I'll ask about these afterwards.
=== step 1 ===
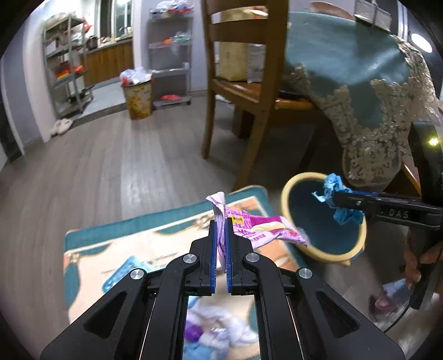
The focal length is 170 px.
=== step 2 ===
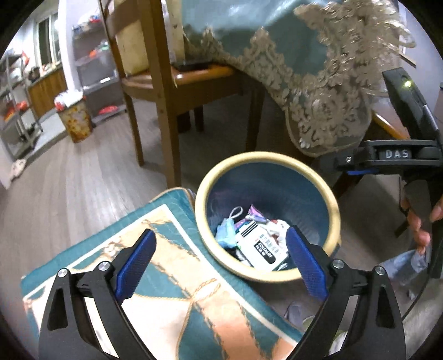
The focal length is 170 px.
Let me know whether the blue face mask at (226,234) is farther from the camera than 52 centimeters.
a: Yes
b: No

b

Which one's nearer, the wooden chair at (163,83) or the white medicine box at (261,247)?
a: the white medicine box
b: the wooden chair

b

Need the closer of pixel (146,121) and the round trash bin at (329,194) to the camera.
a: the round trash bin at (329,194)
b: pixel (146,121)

a

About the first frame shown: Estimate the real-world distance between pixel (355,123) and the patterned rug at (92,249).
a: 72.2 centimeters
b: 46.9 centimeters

a

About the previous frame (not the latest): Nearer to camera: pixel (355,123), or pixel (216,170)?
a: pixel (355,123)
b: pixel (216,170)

a

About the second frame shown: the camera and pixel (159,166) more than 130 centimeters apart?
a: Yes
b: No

b

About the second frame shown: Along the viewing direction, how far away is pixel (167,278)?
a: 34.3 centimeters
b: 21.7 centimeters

b

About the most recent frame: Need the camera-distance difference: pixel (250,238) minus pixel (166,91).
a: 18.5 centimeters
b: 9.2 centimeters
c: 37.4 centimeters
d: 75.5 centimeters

b

